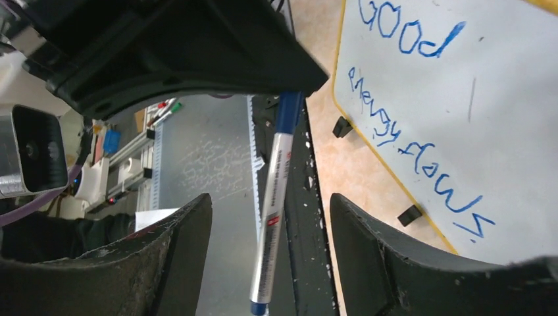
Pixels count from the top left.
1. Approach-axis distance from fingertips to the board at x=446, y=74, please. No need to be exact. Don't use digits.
one hundred seven millimetres
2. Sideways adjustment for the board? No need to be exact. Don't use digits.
right one hundred thirty-one millimetres
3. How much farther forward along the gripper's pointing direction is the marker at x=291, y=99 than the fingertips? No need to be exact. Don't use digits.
forty-five millimetres
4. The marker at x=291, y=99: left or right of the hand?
right
